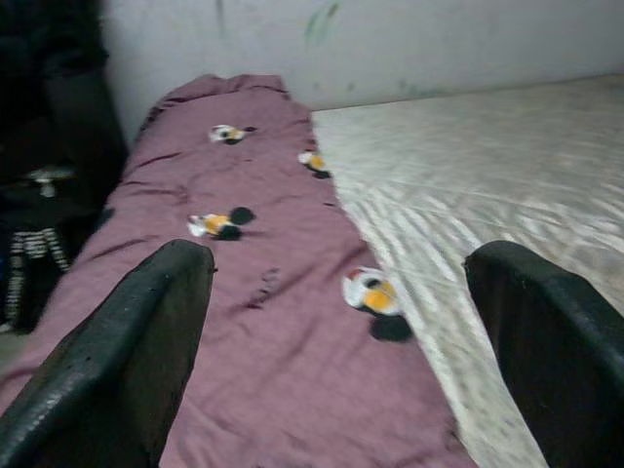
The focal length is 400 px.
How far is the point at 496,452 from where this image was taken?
357 mm

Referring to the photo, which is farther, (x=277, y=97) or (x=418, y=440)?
(x=277, y=97)

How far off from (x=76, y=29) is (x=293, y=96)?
0.631 meters

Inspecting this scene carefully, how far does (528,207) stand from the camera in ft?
2.295

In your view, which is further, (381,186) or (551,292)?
(381,186)

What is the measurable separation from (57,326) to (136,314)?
572 mm

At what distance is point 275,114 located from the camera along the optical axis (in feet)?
3.671

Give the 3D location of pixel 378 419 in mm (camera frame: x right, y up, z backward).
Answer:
(60, -173, -362)

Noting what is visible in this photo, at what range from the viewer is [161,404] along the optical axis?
0.071 meters

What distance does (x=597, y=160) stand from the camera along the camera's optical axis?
84.2cm

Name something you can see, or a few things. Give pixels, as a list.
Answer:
- pale wall (390, 40)

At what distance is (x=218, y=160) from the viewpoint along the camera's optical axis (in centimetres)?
92.1

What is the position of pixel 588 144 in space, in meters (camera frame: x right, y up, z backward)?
(0.638, 0.202, -0.913)

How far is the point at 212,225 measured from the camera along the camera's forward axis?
692 mm

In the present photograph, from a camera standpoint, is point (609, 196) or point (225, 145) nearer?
point (609, 196)

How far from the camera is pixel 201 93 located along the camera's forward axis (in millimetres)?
1189

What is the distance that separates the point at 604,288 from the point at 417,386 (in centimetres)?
31.5

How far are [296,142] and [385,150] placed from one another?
219 millimetres
